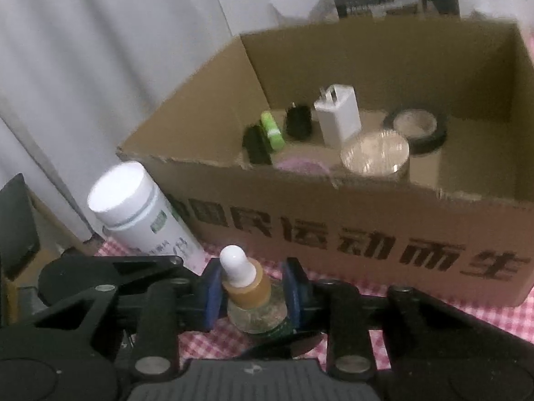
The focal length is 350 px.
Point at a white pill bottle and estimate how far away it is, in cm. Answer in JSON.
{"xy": [139, 212], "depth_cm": 22.5}
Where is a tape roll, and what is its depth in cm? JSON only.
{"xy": [417, 126], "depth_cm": 30.1}
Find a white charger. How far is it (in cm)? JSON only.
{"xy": [336, 114], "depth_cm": 30.7}
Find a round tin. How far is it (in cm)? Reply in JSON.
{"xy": [375, 156], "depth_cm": 24.8}
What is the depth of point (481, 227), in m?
0.13
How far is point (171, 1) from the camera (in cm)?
114.2
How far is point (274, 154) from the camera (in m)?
0.36
